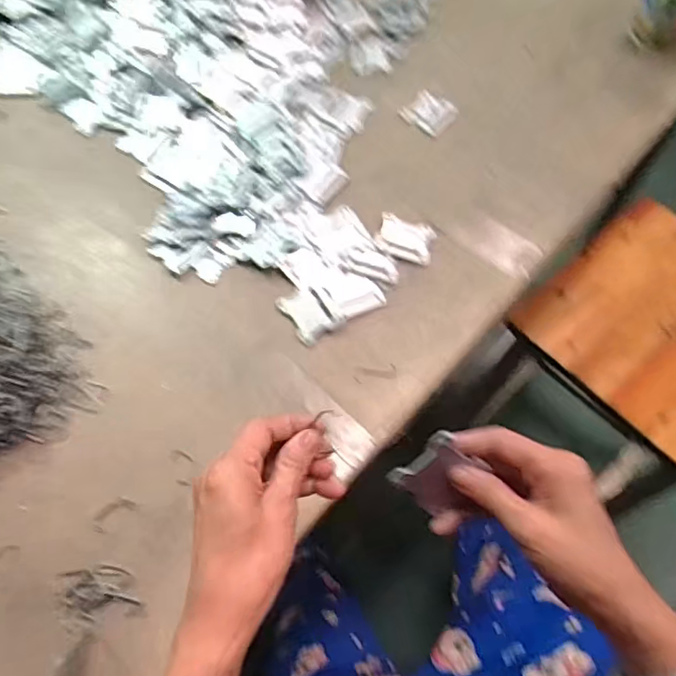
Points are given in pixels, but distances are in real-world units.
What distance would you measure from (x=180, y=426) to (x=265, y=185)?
0.853 feet

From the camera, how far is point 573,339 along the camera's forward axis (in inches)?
26.65

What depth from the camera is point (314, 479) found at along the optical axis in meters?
0.35

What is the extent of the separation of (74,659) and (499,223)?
518mm

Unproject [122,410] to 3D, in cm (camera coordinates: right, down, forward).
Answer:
(-18.7, 6.3, 48.1)

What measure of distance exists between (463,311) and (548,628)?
0.29 metres

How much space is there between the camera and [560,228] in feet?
1.80

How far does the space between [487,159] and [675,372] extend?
0.34 m

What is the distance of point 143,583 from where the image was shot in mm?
424

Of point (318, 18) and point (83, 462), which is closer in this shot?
point (83, 462)

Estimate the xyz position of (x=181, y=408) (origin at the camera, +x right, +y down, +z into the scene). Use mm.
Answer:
(-136, 61, 481)

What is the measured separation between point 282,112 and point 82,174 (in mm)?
229

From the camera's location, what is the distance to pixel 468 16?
0.69m

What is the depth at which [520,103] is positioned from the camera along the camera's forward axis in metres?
0.62

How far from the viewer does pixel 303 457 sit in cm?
32.5

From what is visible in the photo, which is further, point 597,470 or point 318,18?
point 597,470

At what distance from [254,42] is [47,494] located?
21.42 inches

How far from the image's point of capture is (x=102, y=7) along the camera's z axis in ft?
2.18

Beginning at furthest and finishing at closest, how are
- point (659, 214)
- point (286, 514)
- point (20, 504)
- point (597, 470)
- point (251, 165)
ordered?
point (597, 470), point (659, 214), point (251, 165), point (20, 504), point (286, 514)

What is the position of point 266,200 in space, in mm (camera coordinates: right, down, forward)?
(-73, -140, 567)

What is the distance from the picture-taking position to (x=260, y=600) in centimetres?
28.0

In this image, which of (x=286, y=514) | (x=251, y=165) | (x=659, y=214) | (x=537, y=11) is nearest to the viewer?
(x=286, y=514)

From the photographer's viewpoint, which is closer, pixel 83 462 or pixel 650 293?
pixel 83 462
